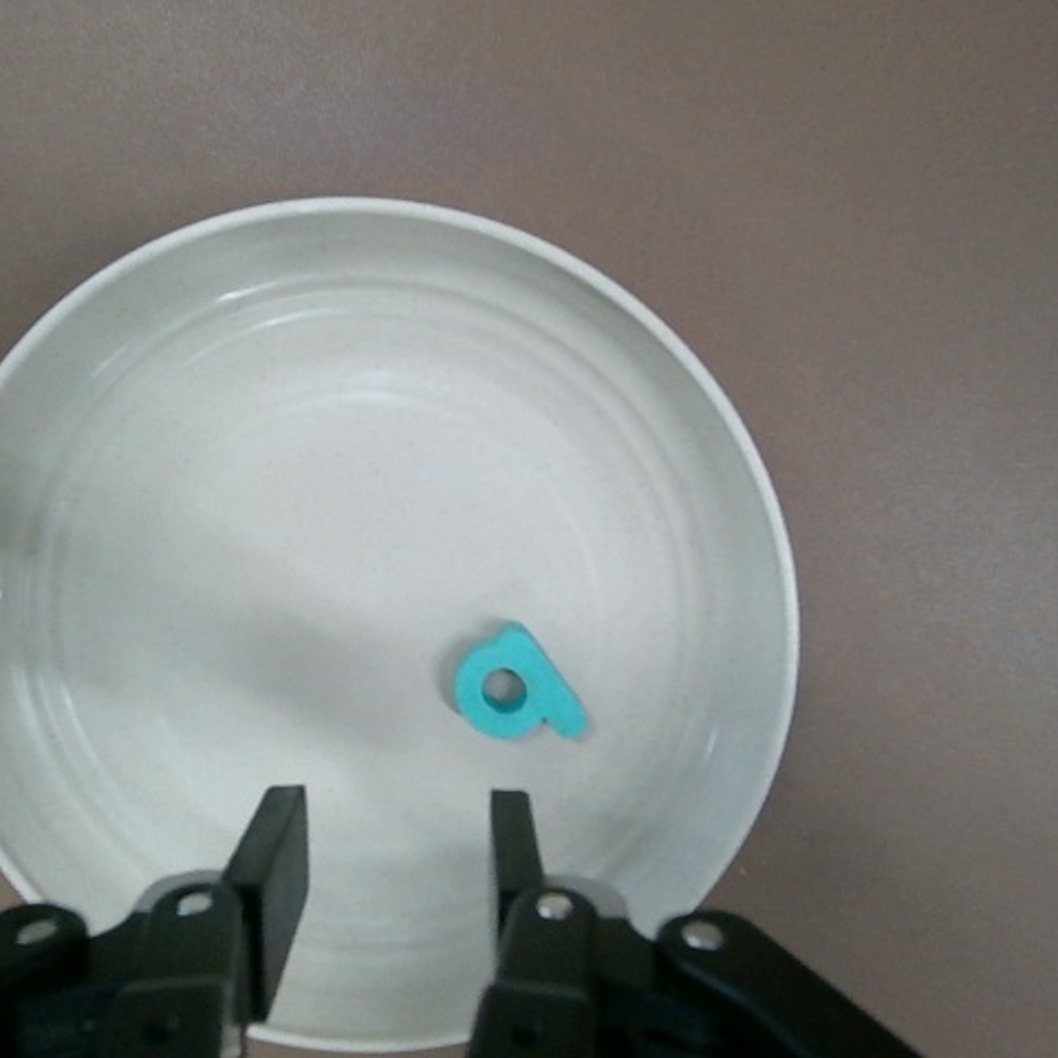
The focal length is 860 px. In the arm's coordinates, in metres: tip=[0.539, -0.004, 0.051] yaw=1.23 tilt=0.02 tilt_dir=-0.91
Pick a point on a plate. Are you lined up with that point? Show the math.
Plate: at (327, 441)
Going straight down, the gripper lands at: (415, 741)
Error right in the picture ≈ -0.020 m
Error up in the picture ≈ 0.075 m
Picture right, in the arm's axes = (cos(yaw), sin(yaw)) = (cos(1.23), sin(1.23)) = (0.334, 0.942)
Picture up, in the arm's axes = (-sin(yaw), cos(yaw)) = (-0.942, 0.334)
Move = error right × picture right + error up × picture up = -0.020 × (0.334, 0.942) + 0.075 × (-0.942, 0.334) = (-0.077, 0.006) m
New position = tip + move = (0.539, -0.004) + (-0.077, 0.006) = (0.462, 0.002) m
Distance to move = √((-0.077)² + 0.006²) = 0.077 m
Lined up (within 0.02 m)? 0.077 ≥ 0.02, so no
